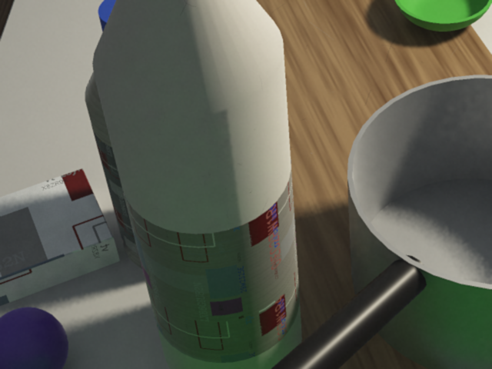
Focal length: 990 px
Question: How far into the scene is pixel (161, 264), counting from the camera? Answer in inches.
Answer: 20.1 inches from the camera.

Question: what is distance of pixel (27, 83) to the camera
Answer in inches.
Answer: The depth is 31.8 inches.

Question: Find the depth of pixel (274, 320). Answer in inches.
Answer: I'd say 21.8 inches.

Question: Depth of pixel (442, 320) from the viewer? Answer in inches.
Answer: Around 21.8 inches.

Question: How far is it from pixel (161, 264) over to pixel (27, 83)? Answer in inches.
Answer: I'd say 13.8 inches.

